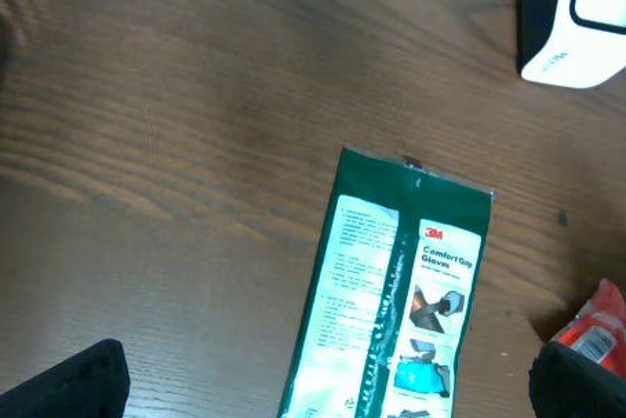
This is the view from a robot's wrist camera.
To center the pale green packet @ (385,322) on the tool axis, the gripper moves 4.7 centimeters right and 16.4 centimeters down.
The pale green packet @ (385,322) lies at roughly 35.2 centimeters from the camera.
